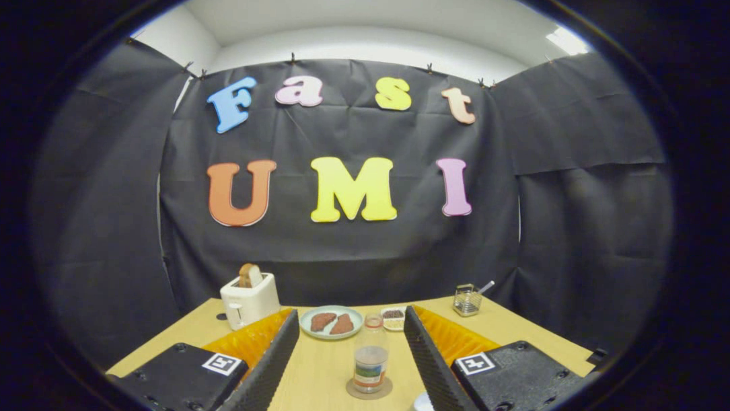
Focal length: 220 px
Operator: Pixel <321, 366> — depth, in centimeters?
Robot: Around 33.9 cm.
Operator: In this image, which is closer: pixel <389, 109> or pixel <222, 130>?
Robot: Closer: pixel <222, 130>
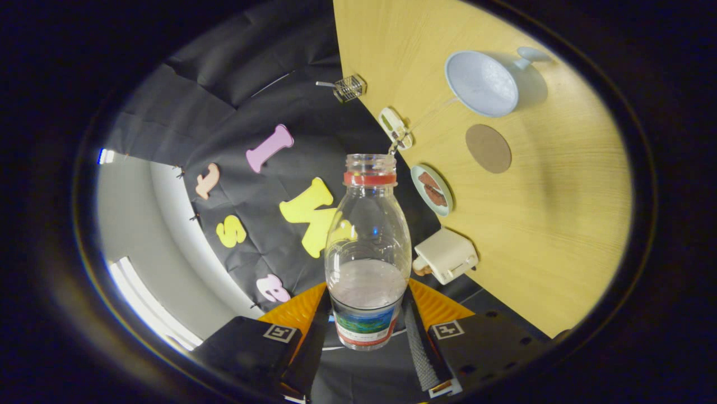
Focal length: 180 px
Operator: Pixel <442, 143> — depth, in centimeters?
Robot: Around 34.9 cm.
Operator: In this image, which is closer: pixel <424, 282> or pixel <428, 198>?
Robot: Closer: pixel <428, 198>
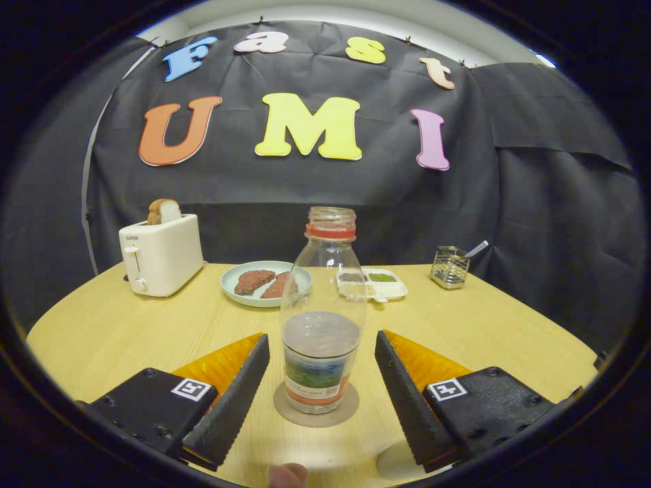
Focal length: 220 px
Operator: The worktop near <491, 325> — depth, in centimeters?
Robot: Around 31.2 cm.
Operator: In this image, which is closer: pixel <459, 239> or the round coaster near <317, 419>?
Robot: Closer: the round coaster near <317, 419>
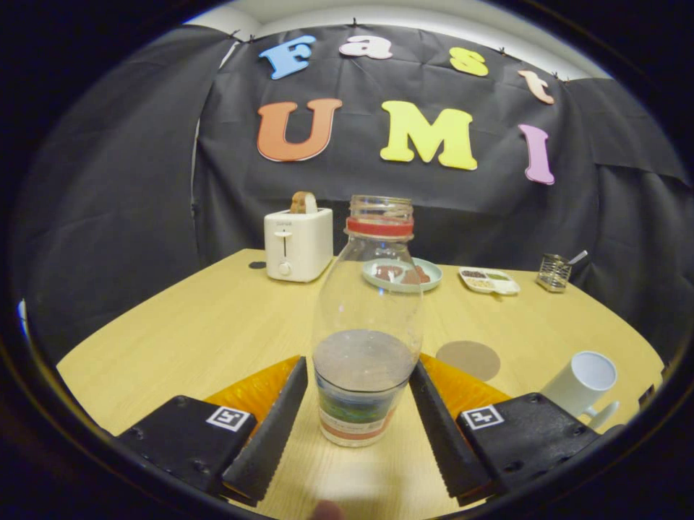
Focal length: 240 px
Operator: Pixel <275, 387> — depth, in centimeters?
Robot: Around 10.0 cm.
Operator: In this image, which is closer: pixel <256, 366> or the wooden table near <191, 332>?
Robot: Closer: pixel <256, 366>
